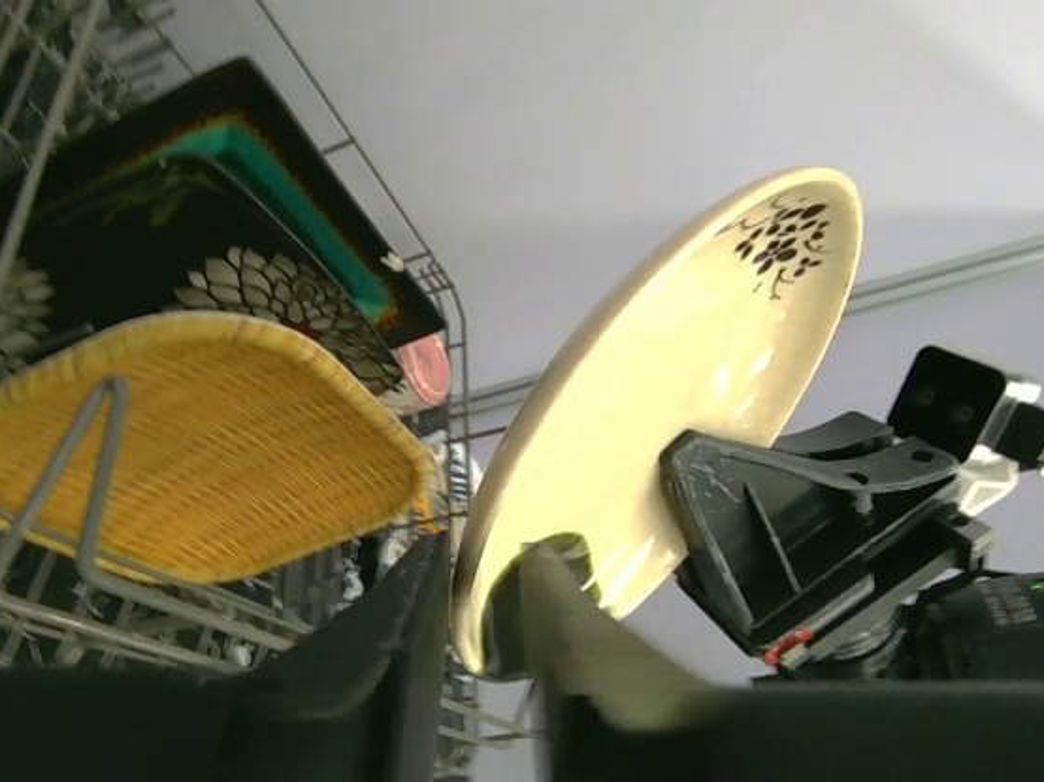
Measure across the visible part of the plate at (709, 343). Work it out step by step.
Actual size ≈ 13.8 cm
Edge pixels: (463, 662), (837, 172)
Size in the image = √((837 - 463)² + (662 - 172)²) = 616 px
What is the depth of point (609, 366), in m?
0.178
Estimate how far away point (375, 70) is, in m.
0.608
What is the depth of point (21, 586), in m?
0.428
